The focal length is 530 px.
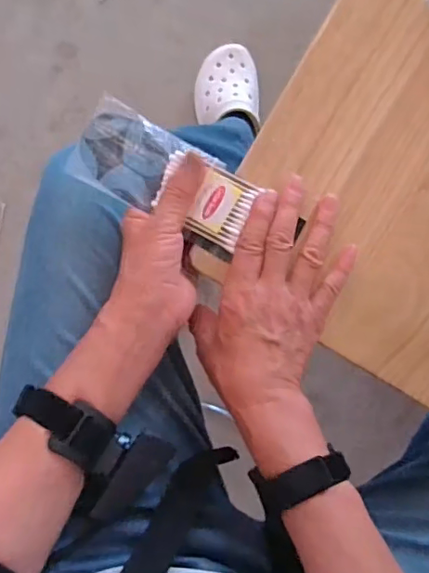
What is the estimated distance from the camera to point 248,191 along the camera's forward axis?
42.6 centimetres

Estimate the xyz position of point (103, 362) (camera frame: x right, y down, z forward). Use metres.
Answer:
(-0.073, 0.053, 0.366)

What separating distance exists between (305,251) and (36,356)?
0.22 metres

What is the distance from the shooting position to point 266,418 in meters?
0.36

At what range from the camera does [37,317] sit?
432mm

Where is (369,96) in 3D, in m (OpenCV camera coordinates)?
(0.125, -0.149, 0.433)

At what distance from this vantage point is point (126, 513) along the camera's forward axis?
1.259ft

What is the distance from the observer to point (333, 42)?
433 millimetres

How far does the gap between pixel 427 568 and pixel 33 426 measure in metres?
0.34

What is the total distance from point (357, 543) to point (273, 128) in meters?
0.31

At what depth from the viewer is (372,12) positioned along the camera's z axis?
17.07 inches

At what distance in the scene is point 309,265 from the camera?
1.341 ft

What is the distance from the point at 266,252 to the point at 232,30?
67.3 centimetres

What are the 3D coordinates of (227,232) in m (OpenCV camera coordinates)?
(0.013, -0.040, 0.425)

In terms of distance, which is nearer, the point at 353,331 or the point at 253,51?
the point at 353,331

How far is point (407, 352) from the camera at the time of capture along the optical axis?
42.3 cm

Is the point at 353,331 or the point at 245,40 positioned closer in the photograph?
the point at 353,331

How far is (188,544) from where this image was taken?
37.0 centimetres

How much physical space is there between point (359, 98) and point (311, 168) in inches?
2.62

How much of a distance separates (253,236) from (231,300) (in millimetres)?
53
